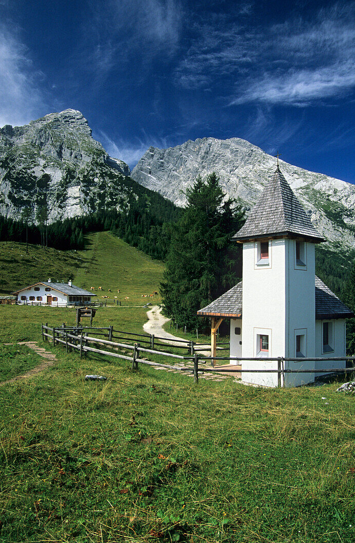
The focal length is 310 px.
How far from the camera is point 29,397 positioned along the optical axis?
8.61 metres

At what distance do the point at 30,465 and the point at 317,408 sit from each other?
7342 millimetres

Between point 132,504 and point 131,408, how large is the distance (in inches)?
149

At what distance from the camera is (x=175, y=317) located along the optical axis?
32468 millimetres

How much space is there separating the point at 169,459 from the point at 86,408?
3.22 meters

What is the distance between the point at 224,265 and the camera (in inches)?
1212

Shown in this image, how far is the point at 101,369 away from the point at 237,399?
590 cm

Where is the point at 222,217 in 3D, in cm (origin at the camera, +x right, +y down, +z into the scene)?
(457, -549, 3172)

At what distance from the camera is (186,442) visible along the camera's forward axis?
6240 millimetres

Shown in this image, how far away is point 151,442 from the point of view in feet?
20.3

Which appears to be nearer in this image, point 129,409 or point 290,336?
point 129,409

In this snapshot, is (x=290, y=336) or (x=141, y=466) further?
(x=290, y=336)

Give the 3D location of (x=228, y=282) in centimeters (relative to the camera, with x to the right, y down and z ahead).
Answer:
(492, 101, 2978)

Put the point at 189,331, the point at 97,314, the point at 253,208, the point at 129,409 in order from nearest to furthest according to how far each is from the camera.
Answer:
1. the point at 129,409
2. the point at 253,208
3. the point at 189,331
4. the point at 97,314

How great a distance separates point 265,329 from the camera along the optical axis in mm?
15274

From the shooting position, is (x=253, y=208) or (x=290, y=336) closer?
(x=290, y=336)

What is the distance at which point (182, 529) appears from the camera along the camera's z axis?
399 cm

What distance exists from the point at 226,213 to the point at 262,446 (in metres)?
27.6

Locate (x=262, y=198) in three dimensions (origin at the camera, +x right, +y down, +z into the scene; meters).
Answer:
(4.73, -4.07, 17.39)

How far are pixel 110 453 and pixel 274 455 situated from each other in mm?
3048

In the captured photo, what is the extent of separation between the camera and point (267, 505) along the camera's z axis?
4417mm

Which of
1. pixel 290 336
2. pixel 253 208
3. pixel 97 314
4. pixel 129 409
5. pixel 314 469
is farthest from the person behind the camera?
pixel 97 314

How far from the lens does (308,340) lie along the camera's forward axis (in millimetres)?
15805
